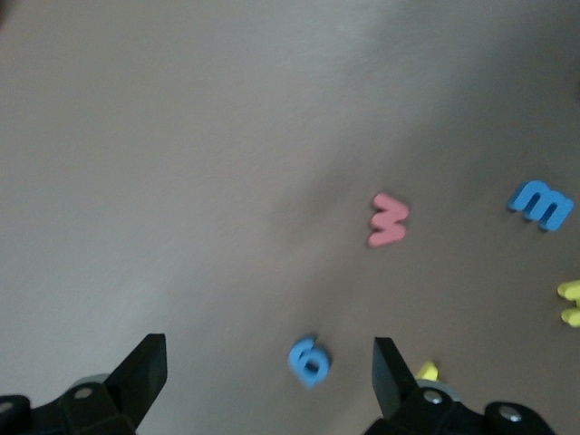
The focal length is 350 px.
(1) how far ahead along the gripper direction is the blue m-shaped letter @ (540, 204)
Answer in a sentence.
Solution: The along-axis distance from the fingertips to the blue m-shaped letter @ (540, 204) works out to 8 centimeters.
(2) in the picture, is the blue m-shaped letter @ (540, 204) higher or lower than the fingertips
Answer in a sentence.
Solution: In the picture, the blue m-shaped letter @ (540, 204) appears higher than the fingertips.
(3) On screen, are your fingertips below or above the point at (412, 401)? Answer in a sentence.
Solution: In the camera image, the fingertips are above the point at (412, 401).
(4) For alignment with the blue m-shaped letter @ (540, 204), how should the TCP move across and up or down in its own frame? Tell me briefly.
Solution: Shift 18 centimeters to the right and 7 centimeters up.
